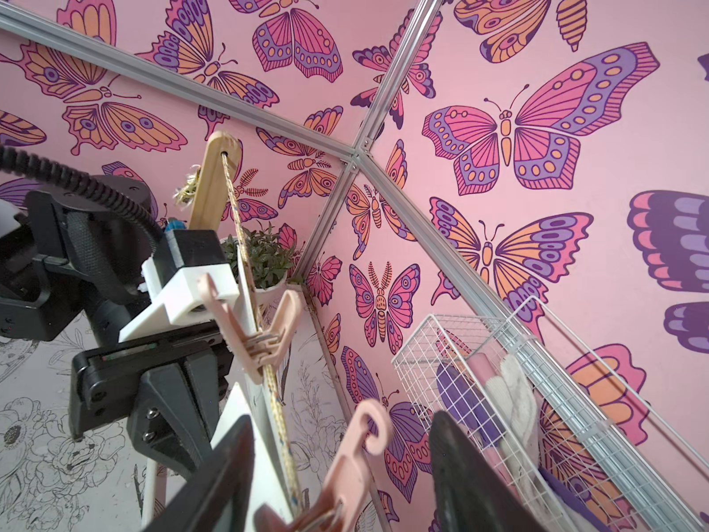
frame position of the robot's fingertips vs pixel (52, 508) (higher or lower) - higher
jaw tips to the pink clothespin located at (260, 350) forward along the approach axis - 1.6 inches
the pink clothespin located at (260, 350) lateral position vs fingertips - 1.5 inches to the left
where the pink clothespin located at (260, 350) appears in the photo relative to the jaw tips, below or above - above
